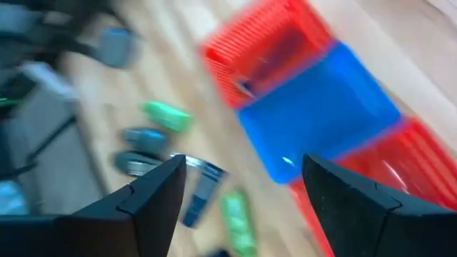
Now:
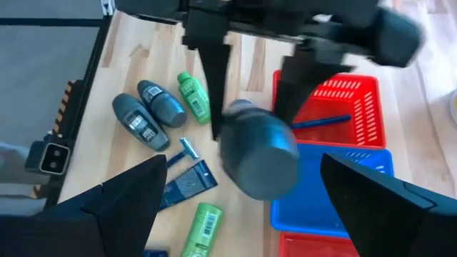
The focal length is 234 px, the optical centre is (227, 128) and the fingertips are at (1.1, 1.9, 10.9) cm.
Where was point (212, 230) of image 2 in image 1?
[240, 214]
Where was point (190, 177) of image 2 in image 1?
[205, 183]
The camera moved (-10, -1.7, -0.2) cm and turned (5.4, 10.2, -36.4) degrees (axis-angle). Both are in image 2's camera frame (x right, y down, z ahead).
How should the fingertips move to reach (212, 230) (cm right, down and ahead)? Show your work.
Match in image 1: (240, 214)
Lens distortion: small
Without the rotation = (240, 214) rotated by (-5.4, -10.2, 36.4) degrees = (136, 218)
Parallax in x = 136 − 212 = -76 px
Pixels from centre = 136 − 227 = -91 px
Depth = (focal length × move right − pixels from centre × move ahead) / parallax = (234 × (-10) − (-91) × (-0.2)) / (-76) = (-2340 − 18.2) / (-76) = -2358.2 / (-76) = 31.0 cm
Right of the camera ≈ -2.0 cm
Down from the camera ≈ 13.8 cm
Offset = (right, down, depth) − fingertips = (-2.0, 13.8, 31.0) − (1.1, 1.9, 10.9) = (-3.1, 11.9, 20.1) cm
Would closing now pinch that exact spot? no
